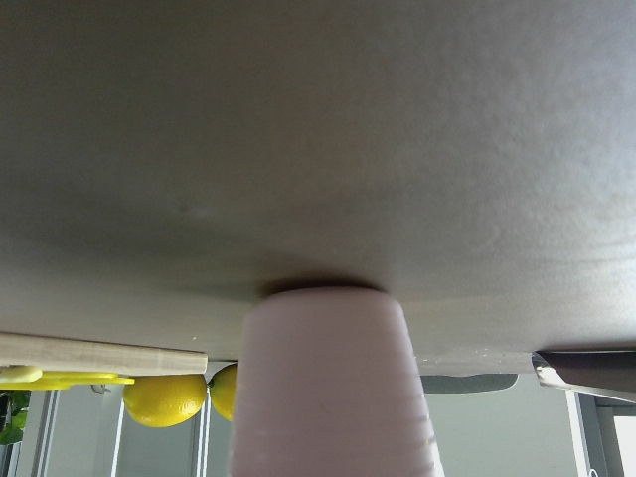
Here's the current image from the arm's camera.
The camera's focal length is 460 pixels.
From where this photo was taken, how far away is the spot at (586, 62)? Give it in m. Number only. 0.051
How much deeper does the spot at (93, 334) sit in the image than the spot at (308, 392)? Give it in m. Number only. 0.151
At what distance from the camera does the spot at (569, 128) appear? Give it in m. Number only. 0.064
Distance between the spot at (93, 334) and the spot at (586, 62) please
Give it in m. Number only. 0.291
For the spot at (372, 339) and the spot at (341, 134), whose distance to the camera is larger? spot at (372, 339)
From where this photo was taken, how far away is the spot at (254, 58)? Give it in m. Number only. 0.050
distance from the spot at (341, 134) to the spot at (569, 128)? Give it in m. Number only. 0.032
